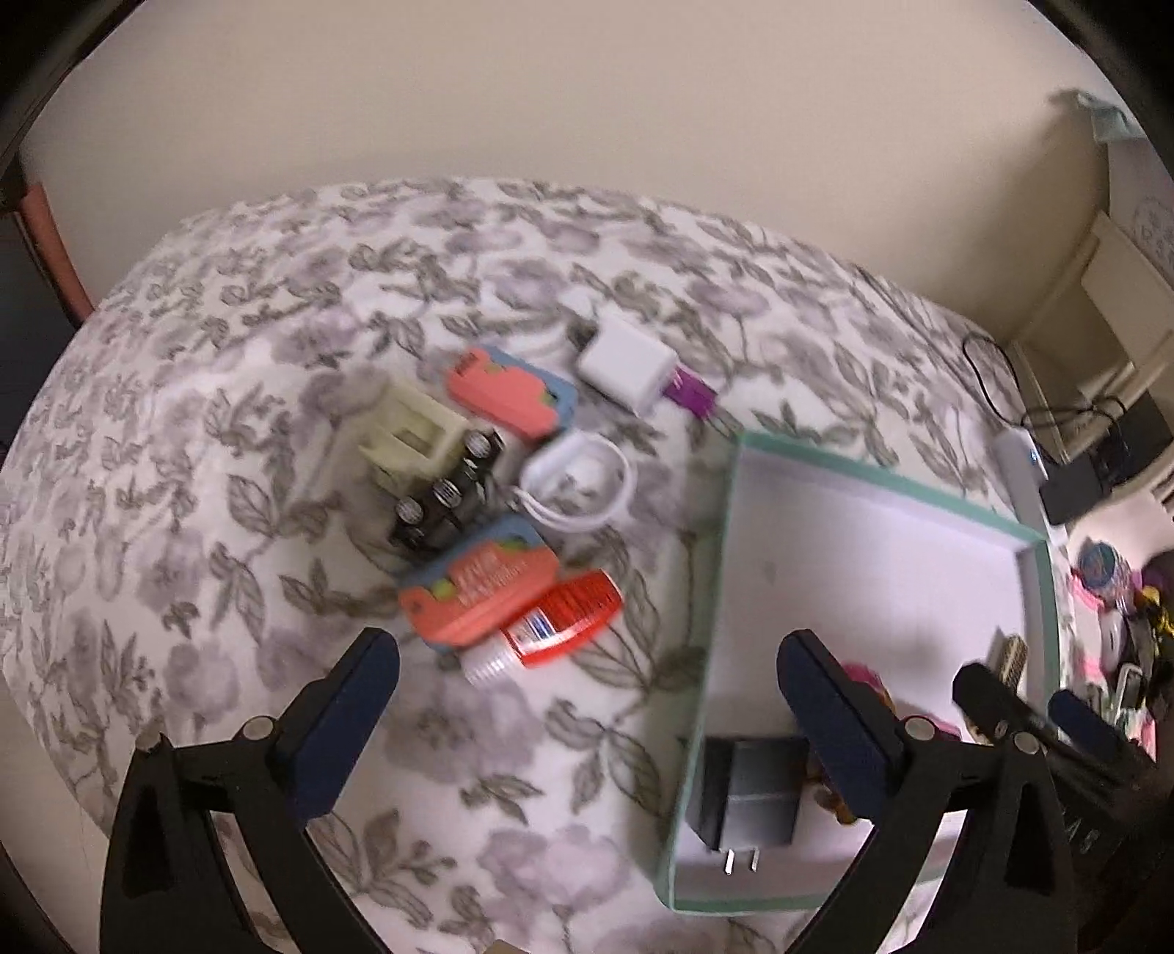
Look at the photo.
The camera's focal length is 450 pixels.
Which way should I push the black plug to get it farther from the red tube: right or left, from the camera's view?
right

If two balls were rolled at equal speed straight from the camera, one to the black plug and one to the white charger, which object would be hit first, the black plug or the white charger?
the black plug

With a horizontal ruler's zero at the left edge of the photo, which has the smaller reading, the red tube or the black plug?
the red tube

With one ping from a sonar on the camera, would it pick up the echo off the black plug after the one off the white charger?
no

